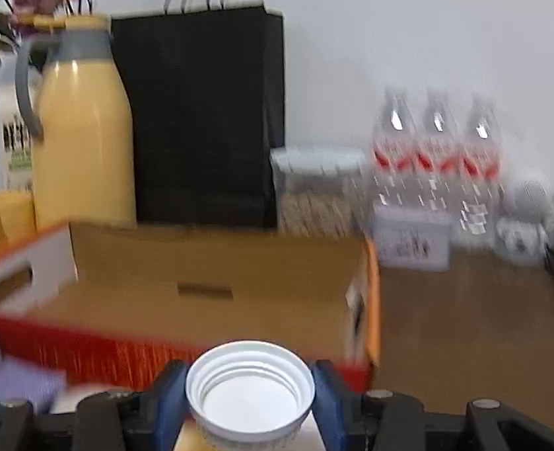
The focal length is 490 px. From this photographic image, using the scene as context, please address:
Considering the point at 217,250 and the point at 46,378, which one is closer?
the point at 46,378

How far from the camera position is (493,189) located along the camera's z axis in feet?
2.134

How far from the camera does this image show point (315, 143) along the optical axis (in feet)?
2.449

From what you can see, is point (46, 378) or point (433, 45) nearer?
point (46, 378)

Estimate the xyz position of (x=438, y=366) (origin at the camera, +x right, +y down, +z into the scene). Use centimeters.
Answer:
(13.4, 11.4, 37.8)

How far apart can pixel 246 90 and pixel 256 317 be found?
0.318 meters

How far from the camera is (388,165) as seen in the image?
2.208ft

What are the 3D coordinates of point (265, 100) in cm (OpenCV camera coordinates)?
(-1.4, -16.4, 63.0)

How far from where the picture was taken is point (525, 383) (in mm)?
347

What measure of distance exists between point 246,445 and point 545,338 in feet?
1.324

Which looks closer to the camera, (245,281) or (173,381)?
(173,381)

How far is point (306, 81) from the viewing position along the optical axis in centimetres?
72.5

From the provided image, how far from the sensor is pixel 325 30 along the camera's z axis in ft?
2.285

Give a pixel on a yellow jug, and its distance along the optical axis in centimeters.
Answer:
(81, 135), 56.5 centimeters

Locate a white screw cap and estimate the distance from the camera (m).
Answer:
(249, 390), 0.134 m

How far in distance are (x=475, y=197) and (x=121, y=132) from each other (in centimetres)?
48.8

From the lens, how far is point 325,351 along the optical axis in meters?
0.397

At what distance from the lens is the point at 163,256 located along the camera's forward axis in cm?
50.6

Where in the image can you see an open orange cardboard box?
(216, 284)

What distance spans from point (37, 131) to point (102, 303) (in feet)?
0.780
